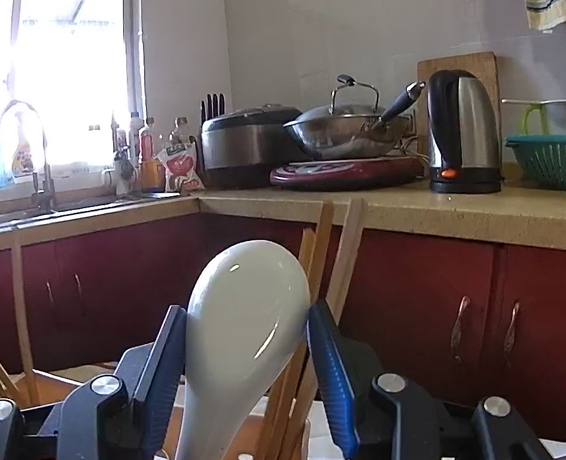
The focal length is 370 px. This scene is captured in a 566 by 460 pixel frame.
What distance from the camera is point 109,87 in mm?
1358

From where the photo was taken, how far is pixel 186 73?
4.898ft

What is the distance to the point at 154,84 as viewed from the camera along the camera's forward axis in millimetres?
1394

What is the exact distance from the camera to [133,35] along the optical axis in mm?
1366

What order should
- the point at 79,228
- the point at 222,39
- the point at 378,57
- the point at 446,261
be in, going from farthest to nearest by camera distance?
the point at 222,39, the point at 378,57, the point at 79,228, the point at 446,261

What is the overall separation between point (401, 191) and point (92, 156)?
119.1cm

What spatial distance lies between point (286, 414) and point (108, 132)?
146.4 centimetres

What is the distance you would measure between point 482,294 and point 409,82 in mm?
809

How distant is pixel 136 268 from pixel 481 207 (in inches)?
28.69

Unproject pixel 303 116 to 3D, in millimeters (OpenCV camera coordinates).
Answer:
(54, -281, 880)

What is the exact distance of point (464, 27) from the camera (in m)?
0.850

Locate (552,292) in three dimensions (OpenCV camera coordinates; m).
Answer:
(0.355, 0.082, 0.378)

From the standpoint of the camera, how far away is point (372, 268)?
577 millimetres

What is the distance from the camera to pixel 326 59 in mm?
1234

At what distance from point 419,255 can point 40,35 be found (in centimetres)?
157.0

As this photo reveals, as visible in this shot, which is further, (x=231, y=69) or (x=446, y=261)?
(x=231, y=69)

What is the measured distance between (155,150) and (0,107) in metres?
0.673

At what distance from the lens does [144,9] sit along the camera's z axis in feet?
4.304

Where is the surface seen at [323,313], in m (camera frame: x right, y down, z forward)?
(0.013, 0.026, 0.113)

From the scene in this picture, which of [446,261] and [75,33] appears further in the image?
[75,33]

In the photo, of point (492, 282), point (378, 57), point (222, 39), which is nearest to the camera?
point (492, 282)

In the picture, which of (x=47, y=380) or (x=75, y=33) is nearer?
(x=47, y=380)

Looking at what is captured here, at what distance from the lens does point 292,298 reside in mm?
118
